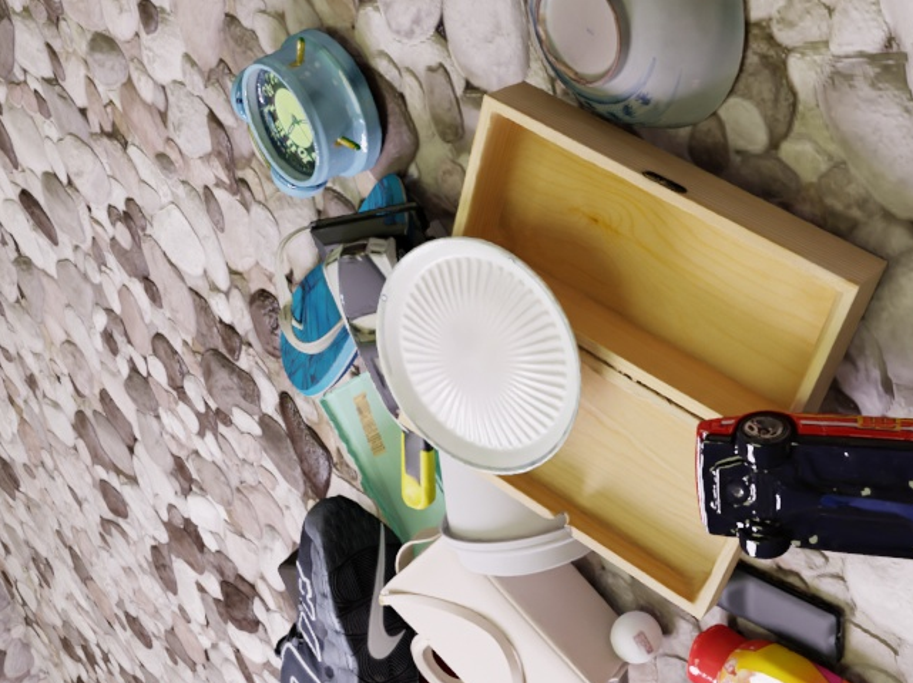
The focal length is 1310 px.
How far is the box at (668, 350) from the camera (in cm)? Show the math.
Edges: (454, 214), (824, 398)
Actual size across the view ≈ 25.3 cm
Size in pixels = sqrt((824 - 454)^2 + (398 - 214)^2) = 413 px
Distance from the camera = focal length * actual size / size in pixels = 1310 * 25.3 / 413 = 80.2 cm
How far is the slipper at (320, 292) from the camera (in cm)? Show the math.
Edges: (399, 177), (290, 381)
Actual size across the view ≈ 19.3 cm
Size in pixels = sqrt((399 - 290)^2 + (381 - 177)^2) = 231 px
Distance from the camera = focal length * actual size / size in pixels = 1310 * 19.3 / 231 = 109.5 cm
